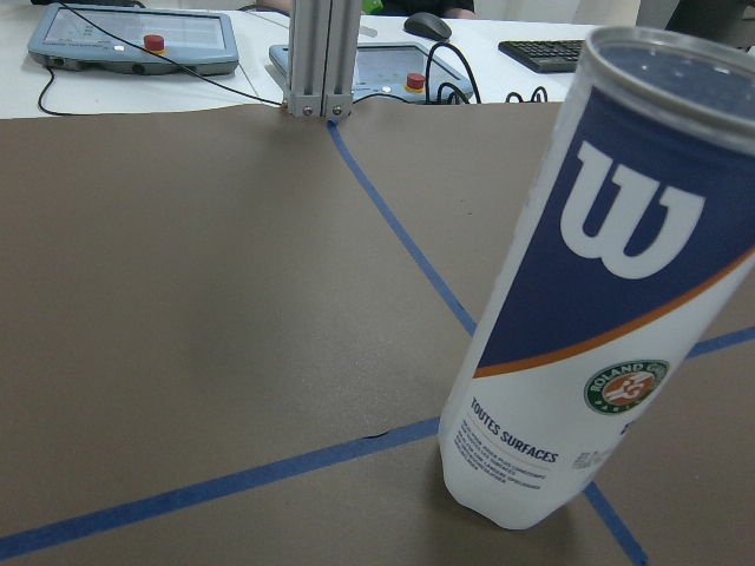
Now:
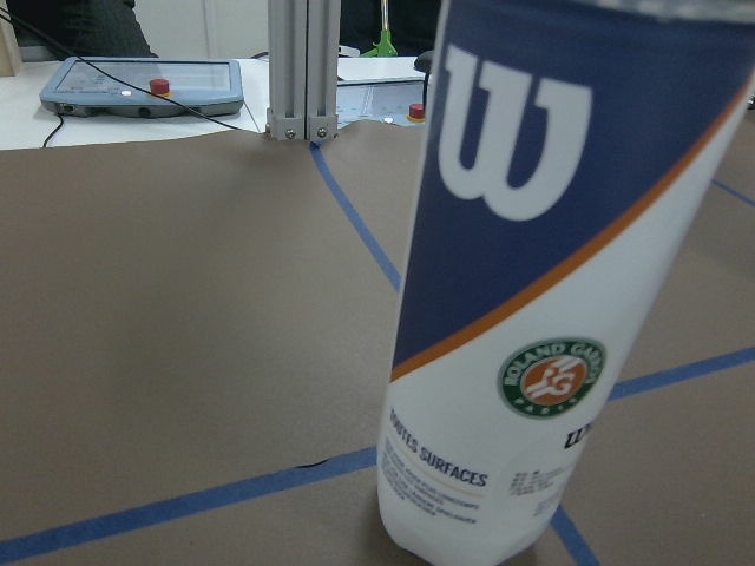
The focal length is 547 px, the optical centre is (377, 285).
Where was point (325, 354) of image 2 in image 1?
[372, 336]
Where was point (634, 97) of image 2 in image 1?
[734, 206]
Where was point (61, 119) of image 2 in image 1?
[52, 73]
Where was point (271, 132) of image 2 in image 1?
[289, 108]
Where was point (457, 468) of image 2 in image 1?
[533, 449]
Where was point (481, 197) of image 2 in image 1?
[600, 258]
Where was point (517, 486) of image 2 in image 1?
[579, 462]
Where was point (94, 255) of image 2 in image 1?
[143, 235]
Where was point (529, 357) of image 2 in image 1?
[614, 372]
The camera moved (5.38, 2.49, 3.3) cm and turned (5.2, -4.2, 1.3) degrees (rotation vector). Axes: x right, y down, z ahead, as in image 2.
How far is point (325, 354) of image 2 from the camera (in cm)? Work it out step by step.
Same point in image 1: (372, 336)
Lens distortion: small
With the camera's turn undone = (372, 336) rotated by (-5.2, 4.2, -1.3) degrees = (414, 386)
Parallax in x = 414 - 325 = 89 px
Pixels from centre = 414 - 377 = 37 px
Depth = (focal length * move right - pixels from centre * move ahead) / parallax = (547 * 5.38 - 37 * 3.3) / 89 = (2942.86 - 122.1) / 89 = 2820.76 / 89 = 31.7 cm
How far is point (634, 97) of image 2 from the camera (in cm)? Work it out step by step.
Same point in image 1: (734, 206)
Lens distortion: small
With the camera's turn undone = (734, 206) rotated by (-5.2, 4.2, -1.3) degrees = (789, 245)
Parallax in x = 789 - 634 = 155 px
Pixels from centre = 789 - 377 = 412 px
Depth = (focal length * move right - pixels from centre * move ahead) / parallax = (547 * 5.38 - 412 * 3.3) / 155 = (2942.86 - 1359.6) / 155 = 1583.26 / 155 = 10.2 cm
